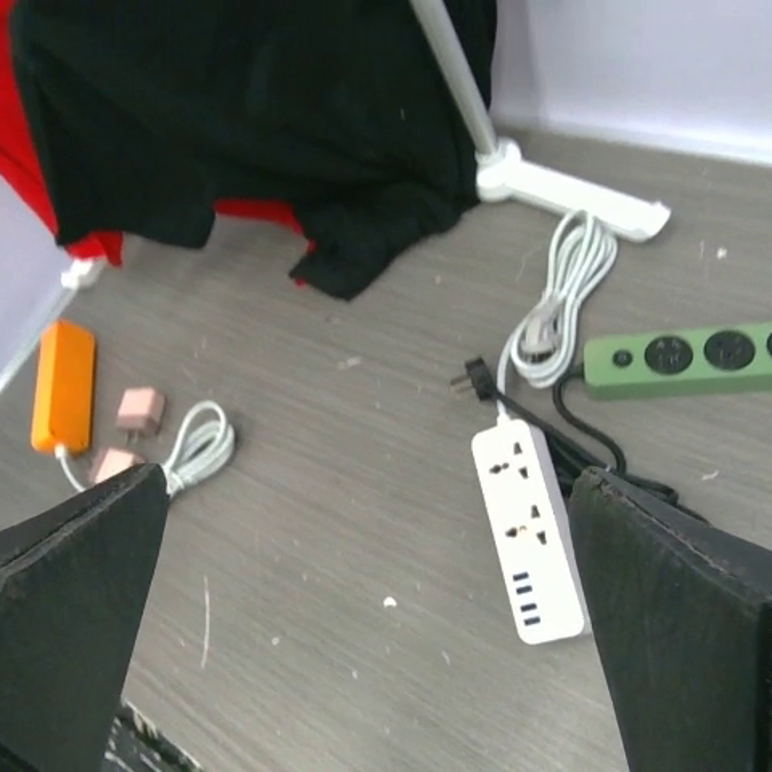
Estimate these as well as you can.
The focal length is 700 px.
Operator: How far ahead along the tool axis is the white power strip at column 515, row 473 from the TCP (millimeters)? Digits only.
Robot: 205
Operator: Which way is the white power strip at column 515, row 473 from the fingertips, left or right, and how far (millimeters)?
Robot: right by 106
